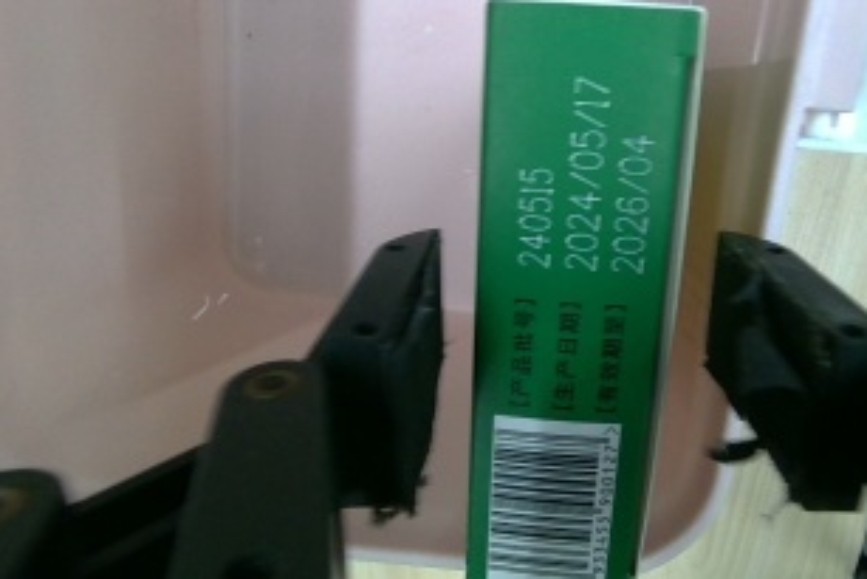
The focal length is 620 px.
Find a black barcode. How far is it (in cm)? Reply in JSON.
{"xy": [552, 453], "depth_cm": 8.8}
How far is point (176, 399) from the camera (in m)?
0.159
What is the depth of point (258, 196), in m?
0.227
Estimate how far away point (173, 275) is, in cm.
20.0
